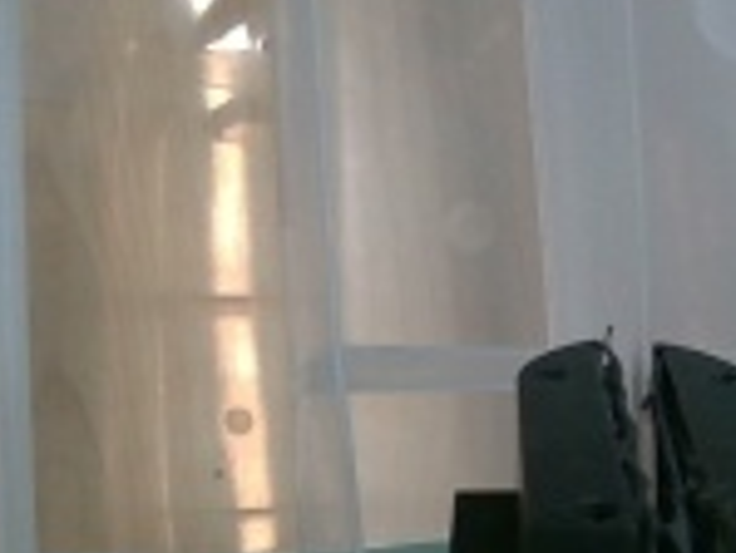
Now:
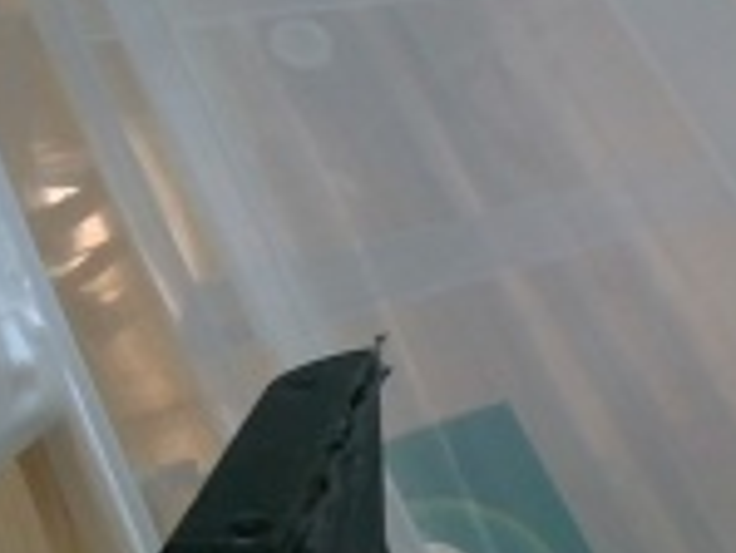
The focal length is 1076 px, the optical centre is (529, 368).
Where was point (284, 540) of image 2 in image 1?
on the gripper
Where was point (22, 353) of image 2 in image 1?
out of view
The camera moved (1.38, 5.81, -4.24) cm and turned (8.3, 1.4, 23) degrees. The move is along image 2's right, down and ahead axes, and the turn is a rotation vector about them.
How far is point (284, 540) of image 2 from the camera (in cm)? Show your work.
Same point in image 1: it moves with the camera, so can't triangulate
Depth by eye ≈ 7.2 cm
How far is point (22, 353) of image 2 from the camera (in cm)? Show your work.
Same point in image 1: out of view, so can't triangulate
Depth by eye ≈ 19.7 cm
